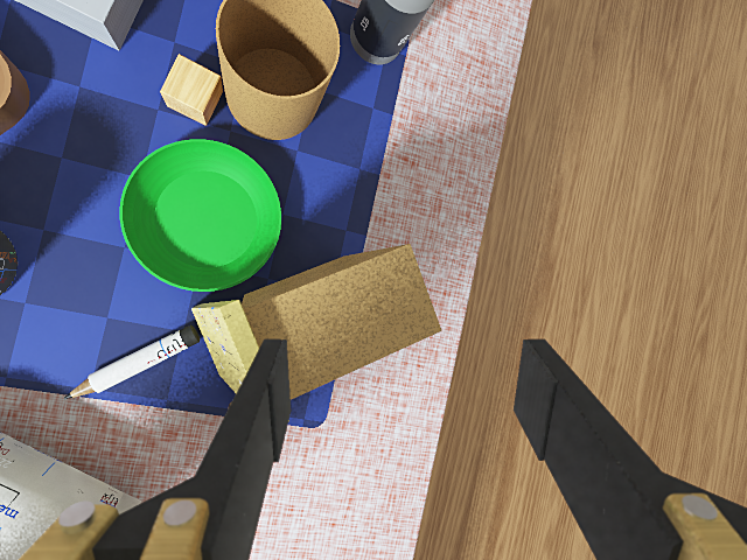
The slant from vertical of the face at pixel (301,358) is 90°.
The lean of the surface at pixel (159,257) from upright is 42°.
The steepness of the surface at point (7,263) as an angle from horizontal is 90°.
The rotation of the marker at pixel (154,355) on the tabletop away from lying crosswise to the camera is 26°.
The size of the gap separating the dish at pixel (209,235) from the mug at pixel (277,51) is 2.5 cm.
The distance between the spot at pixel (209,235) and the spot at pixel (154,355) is 10.7 cm.
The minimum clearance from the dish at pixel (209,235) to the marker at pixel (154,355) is 3.4 cm.
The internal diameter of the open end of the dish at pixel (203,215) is 11.7 cm.
